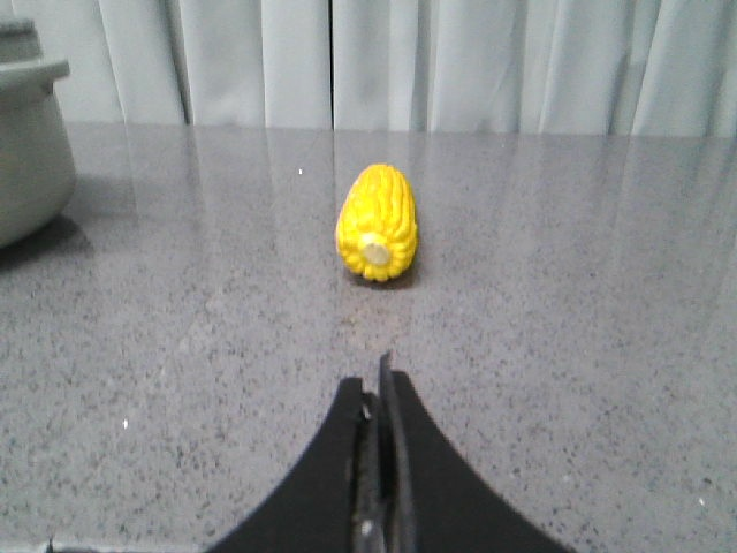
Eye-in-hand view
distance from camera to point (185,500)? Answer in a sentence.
It's 20.6 cm away.
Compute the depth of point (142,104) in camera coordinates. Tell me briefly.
Roughly 75.8 cm from the viewpoint.
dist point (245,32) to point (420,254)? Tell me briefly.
About 46.4 cm apart.
